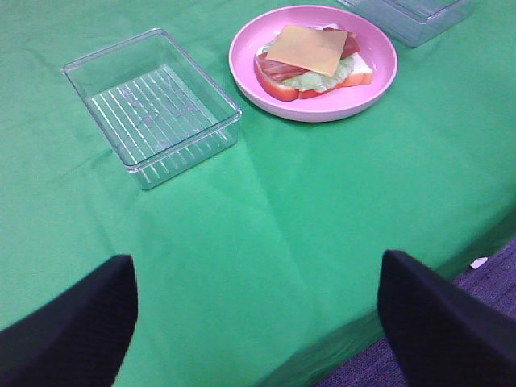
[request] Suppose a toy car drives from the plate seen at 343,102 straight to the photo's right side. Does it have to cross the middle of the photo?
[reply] no
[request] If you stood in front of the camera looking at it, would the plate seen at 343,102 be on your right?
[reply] no
